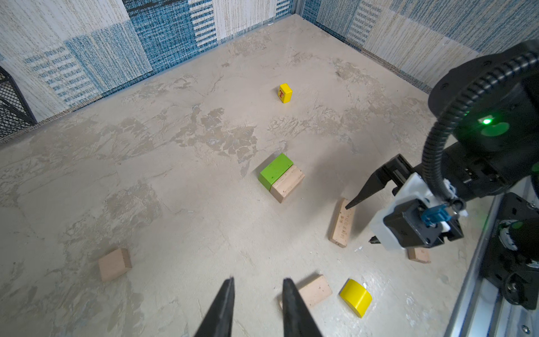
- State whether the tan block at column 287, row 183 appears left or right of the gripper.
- right
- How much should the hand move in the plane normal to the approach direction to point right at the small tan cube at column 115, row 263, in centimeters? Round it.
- 20 centimeters left, 15 centimeters down
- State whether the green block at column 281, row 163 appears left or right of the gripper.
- right
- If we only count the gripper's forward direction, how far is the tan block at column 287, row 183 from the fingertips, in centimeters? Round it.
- 22 centimeters
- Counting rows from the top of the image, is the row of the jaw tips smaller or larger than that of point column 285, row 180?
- larger
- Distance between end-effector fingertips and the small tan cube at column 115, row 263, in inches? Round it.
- 11 inches
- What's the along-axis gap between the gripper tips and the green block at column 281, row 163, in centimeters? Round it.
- 25 centimeters
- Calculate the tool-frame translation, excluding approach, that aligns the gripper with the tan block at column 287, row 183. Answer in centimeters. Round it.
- 5 centimeters right, 9 centimeters down
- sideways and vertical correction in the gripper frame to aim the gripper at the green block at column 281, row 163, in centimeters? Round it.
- 5 centimeters right, 7 centimeters down
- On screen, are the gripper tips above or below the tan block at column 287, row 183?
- below
